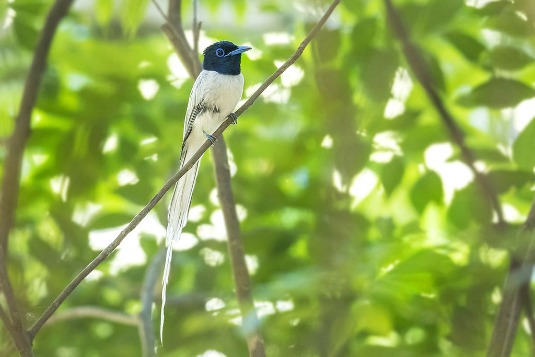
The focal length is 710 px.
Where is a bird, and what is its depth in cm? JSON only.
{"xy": [200, 128], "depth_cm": 80.5}
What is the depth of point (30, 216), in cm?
102.3
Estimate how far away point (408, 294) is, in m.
0.835
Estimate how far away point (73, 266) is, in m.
0.983
